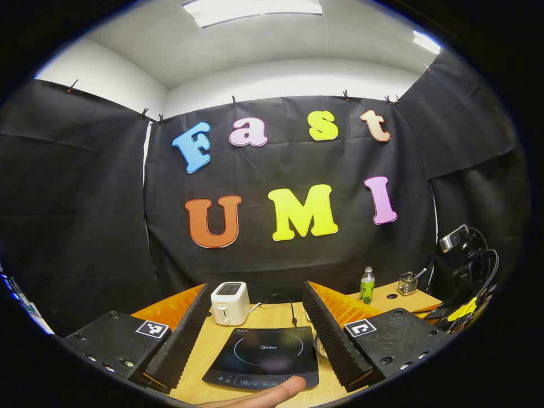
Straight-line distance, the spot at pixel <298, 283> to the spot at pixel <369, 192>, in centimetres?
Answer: Approximately 65.5 centimetres.
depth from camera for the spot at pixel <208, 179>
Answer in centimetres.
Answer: Approximately 94.6 centimetres.
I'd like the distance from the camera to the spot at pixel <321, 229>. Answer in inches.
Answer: Approximately 34.8 inches.
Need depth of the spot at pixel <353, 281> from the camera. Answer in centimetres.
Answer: Approximately 80.8 centimetres.
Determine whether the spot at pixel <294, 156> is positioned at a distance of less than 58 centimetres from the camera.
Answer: No.
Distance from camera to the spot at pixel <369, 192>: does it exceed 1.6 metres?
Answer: No.
